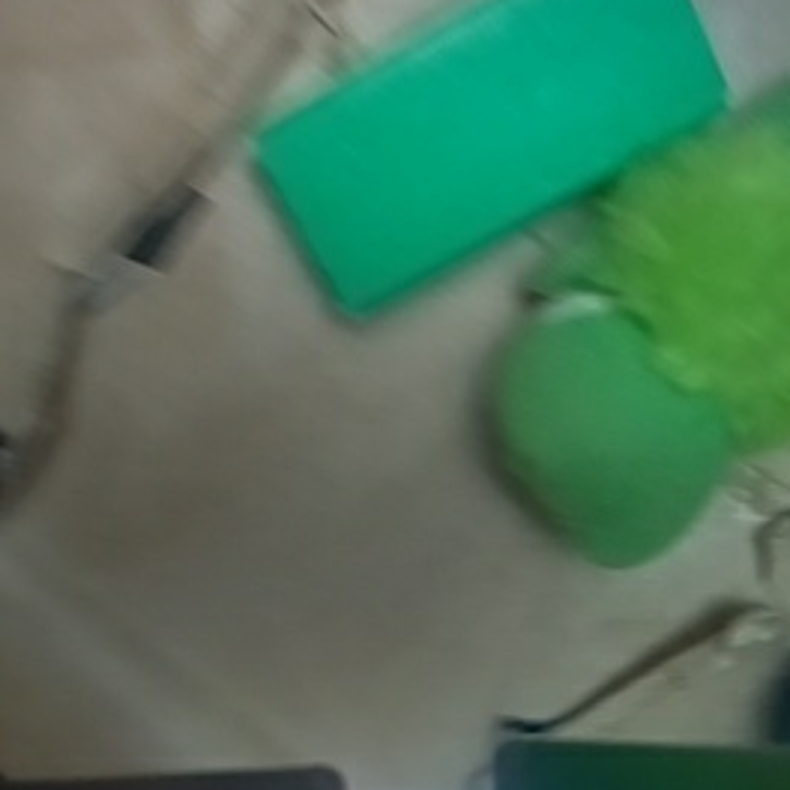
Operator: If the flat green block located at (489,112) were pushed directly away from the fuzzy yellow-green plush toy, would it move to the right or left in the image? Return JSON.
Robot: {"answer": "left"}
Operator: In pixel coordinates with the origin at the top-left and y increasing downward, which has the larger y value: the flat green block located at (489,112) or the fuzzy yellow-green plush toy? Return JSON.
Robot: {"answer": "the fuzzy yellow-green plush toy"}
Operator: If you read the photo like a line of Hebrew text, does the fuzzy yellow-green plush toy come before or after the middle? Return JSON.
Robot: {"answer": "before"}
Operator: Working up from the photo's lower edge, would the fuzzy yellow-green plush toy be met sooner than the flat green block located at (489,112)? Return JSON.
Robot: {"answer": "yes"}
